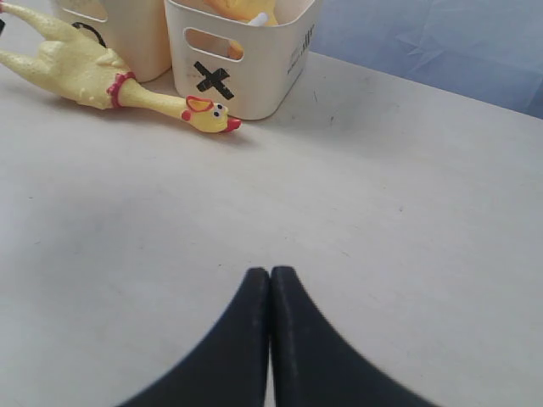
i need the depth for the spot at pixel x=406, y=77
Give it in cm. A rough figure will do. 83 cm
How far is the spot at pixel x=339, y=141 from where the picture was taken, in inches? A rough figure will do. 23 in
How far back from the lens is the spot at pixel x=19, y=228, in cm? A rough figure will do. 42 cm
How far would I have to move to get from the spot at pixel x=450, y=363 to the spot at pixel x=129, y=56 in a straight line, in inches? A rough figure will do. 21 in
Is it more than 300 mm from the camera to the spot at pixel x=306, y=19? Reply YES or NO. YES
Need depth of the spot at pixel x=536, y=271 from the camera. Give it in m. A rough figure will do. 0.45 m
